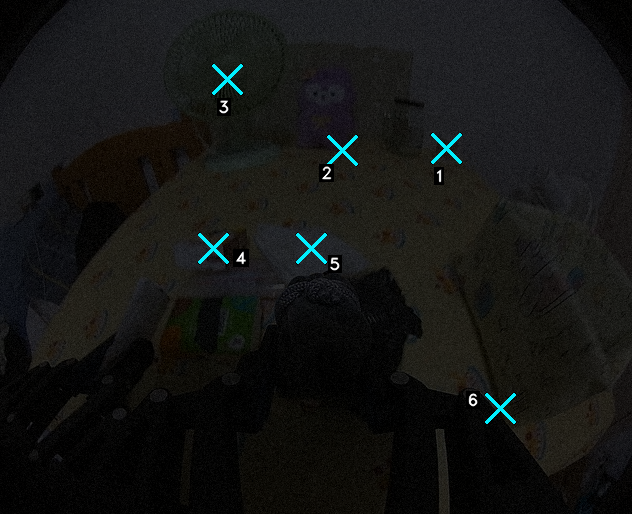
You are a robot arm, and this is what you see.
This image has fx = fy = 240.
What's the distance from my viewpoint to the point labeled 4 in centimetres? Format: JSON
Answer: {"value_cm": 18.5}
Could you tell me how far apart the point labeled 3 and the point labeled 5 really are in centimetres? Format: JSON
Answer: {"value_cm": 33.0}
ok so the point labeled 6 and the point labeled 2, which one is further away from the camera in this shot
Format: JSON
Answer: {"value": "point labeled 2"}
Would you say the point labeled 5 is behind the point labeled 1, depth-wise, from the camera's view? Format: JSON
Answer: {"value": false}
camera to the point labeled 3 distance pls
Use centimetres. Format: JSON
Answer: {"value_cm": 27.6}
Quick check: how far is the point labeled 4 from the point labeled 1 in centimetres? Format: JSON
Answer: {"value_cm": 56.0}
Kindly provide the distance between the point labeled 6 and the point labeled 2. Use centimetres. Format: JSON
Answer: {"value_cm": 55.4}
